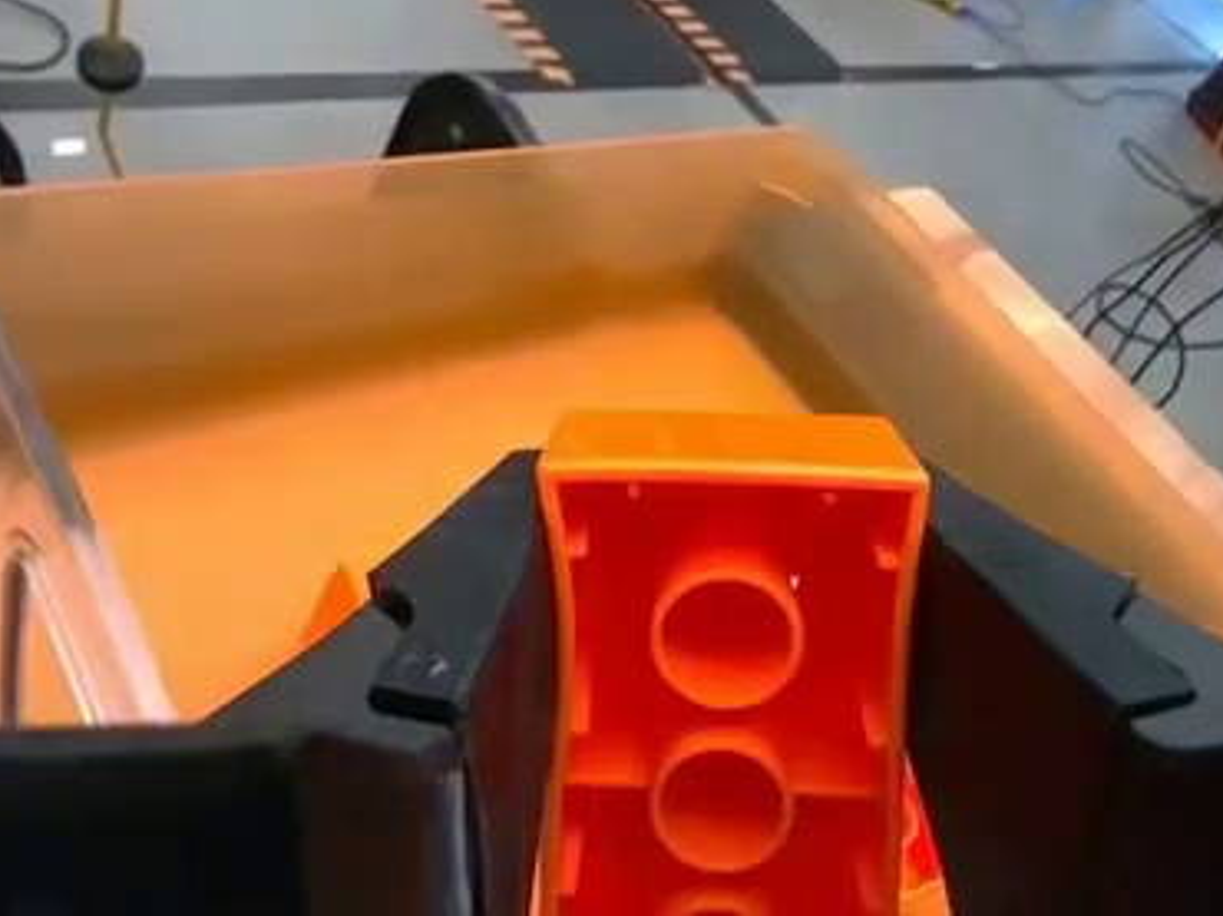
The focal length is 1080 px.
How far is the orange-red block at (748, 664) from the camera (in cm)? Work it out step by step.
Actual size ≈ 2.8 cm
Edges: (563, 664), (904, 664)
Size in pixels = 904 − 563 = 341 px
Depth = focal length × actual size ÷ size in pixels = 1080 × 2.8 ÷ 341 = 8.9 cm
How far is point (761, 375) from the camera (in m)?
0.319
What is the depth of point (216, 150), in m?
1.550
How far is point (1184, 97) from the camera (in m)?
3.718
